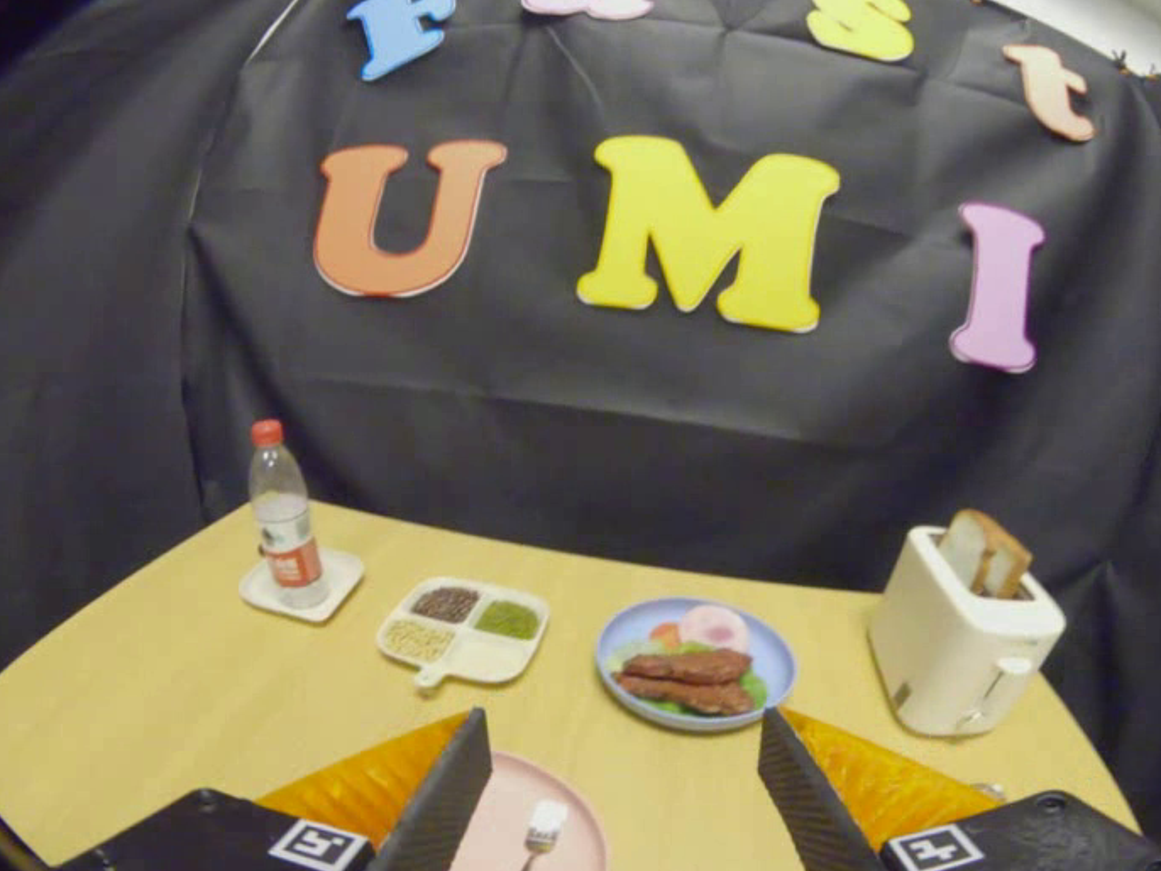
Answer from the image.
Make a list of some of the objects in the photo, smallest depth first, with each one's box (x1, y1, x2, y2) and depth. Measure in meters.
white toaster: [868, 526, 1065, 736], 0.405 m
grilled meat: [614, 670, 753, 715], 0.431 m
plastic bottle: [249, 419, 327, 609], 0.433 m
bread slice: [938, 509, 1031, 599], 0.456 m
grilled meat: [621, 649, 751, 685], 0.466 m
white divided dish: [376, 577, 550, 690], 0.471 m
blue plate: [596, 597, 797, 732], 0.529 m
white divided dish: [239, 548, 364, 624], 0.570 m
yellow letter: [575, 135, 839, 331], 0.685 m
orange letter: [315, 140, 508, 298], 0.705 m

